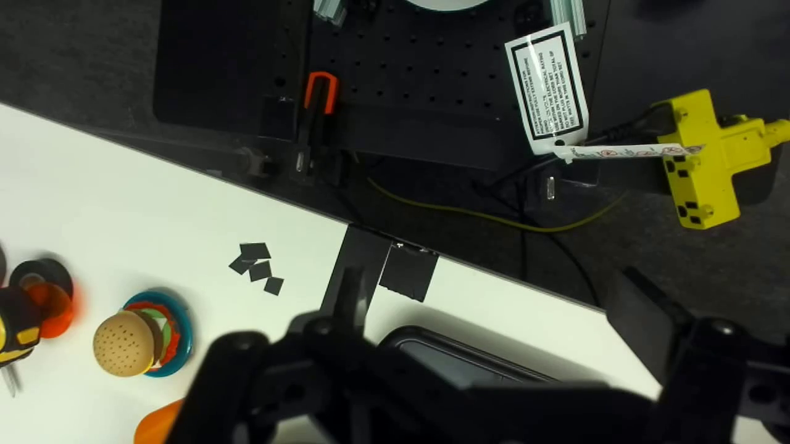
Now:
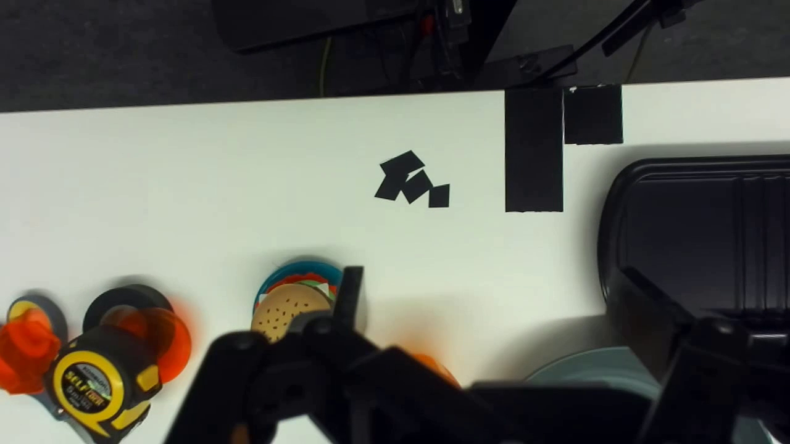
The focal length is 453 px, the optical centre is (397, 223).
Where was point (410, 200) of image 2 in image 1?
[252, 279]
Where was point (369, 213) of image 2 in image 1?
[219, 277]
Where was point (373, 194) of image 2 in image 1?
[228, 264]
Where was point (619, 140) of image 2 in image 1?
[421, 299]
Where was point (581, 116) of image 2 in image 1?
[398, 269]
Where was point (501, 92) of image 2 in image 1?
[345, 226]
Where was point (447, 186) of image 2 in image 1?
[281, 280]
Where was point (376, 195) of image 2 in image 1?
[230, 265]
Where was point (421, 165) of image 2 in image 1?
[268, 257]
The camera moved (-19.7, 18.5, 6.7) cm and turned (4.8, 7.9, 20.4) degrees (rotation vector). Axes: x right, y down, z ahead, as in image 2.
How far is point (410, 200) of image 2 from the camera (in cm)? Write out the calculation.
Same point in image 1: (252, 279)
Lens distortion: small
Corrected for the turn = (252, 279) rotated by (-4.8, -7.9, -20.4) degrees = (216, 384)
Parallax in x = 216 - 410 = -194 px
Pixels from centre = 216 - 397 = -181 px
Depth = (focal length × move right - pixels from centre × move ahead) / parallax = (453 × (-19.7) - (-181) × 6.7) / (-194) = (-8924.1 - (-1212.7)) / (-194) = -7711.4 / (-194) = 39.7 cm
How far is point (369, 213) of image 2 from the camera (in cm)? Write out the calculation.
Same point in image 1: (219, 277)
Lens distortion: small
Corrected for the turn = (219, 277) rotated by (-4.8, -7.9, -20.4) degrees = (180, 396)
Parallax in x = 180 - 369 = -189 px
Pixels from centre = 180 - 397 = -217 px
Depth = (focal length × move right - pixels from centre × move ahead) / parallax = (453 × (-19.7) - (-217) × 6.7) / (-189) = (-8924.1 - (-1453.9)) / (-189) = -7470.2 / (-189) = 39.5 cm
